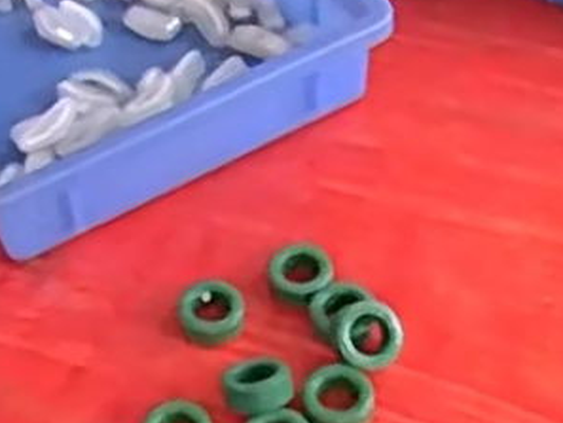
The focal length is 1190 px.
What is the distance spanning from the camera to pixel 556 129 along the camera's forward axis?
0.645 m

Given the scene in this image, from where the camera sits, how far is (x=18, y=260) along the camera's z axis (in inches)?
23.45

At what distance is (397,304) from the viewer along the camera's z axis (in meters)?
0.572

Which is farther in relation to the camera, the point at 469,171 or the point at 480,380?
the point at 469,171

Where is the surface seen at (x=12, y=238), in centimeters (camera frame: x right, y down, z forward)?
(-13.3, 1.3, 58.1)

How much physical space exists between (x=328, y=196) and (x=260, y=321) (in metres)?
0.094

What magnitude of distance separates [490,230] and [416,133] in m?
0.076

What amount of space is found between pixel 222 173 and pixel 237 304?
0.312 feet

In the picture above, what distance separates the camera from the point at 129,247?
1.979 ft

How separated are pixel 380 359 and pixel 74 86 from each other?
0.810 feet

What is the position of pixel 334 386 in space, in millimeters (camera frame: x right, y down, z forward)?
(23, 76, 530)

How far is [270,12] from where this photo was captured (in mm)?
693

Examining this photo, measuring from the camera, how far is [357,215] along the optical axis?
0.615 meters

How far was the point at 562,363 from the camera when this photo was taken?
1.792ft

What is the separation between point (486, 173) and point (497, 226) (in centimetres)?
3.7

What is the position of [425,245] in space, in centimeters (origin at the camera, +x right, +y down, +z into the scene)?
(7.1, 1.6, 59.9)

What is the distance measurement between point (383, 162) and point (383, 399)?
0.497 feet

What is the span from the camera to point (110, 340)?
0.564 m

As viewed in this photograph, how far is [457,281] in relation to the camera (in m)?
0.581
